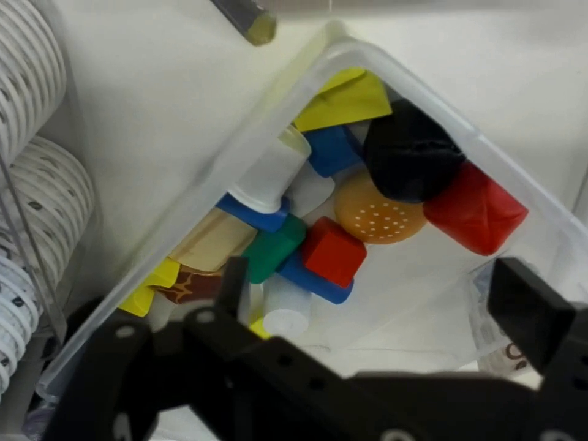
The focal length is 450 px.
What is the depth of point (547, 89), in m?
0.278
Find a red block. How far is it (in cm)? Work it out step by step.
Pixel: (332, 252)
Edges: (306, 236), (358, 267)
Size in the image = √((358 - 306)² + (267 - 236)²) = 61 px
Real size ≈ 4.6 cm
Depth = focal length · real size / size in the image = 450 · 4.6 / 61 = 33.9 cm
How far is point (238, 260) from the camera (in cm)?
15.2
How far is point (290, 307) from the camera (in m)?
0.362
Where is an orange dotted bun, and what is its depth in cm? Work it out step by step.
Pixel: (381, 221)
Edges: (337, 189), (412, 235)
Size in the image = √((412 - 337)² + (235 - 189)²) = 88 px
Real size ≈ 6.5 cm
Depth = focal length · real size / size in the image = 450 · 6.5 / 88 = 33.2 cm
